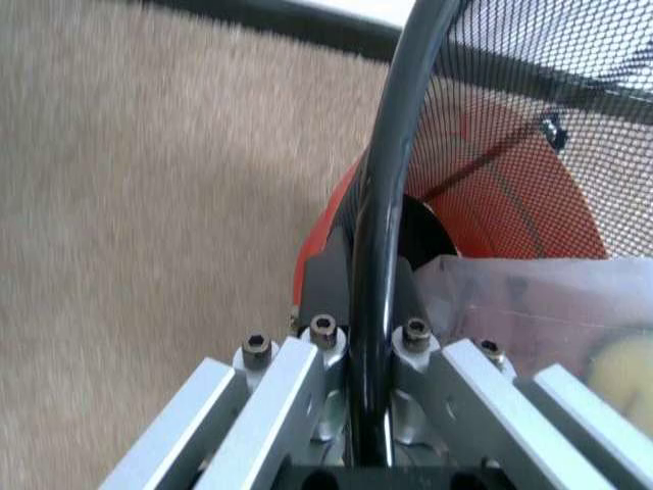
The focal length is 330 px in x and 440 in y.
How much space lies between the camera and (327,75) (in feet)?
1.439

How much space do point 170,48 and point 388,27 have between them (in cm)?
26.6

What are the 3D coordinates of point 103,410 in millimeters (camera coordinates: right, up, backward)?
(-226, -126, -342)

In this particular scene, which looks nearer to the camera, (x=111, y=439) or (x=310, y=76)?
(x=111, y=439)

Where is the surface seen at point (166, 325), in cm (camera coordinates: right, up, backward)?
(-17.1, -6.4, -36.4)

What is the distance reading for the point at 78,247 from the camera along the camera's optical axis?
35.5 centimetres

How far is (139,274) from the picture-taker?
1.195 feet

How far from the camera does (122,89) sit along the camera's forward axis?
38.2 centimetres

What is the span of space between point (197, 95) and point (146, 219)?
0.127 meters

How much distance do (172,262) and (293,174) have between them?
0.161 m

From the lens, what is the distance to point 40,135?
1.178 ft

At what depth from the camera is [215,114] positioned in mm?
402

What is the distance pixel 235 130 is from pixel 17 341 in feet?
0.911

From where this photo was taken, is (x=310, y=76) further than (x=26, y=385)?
Yes

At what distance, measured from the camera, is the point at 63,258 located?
350 millimetres

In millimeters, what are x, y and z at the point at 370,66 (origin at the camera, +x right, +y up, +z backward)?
(67, 186, -453)

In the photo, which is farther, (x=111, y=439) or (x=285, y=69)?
(x=285, y=69)

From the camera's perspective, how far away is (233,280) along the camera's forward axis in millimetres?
385

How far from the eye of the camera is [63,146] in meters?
0.363

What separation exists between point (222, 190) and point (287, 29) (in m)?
0.173

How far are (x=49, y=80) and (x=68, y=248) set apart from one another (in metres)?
0.145
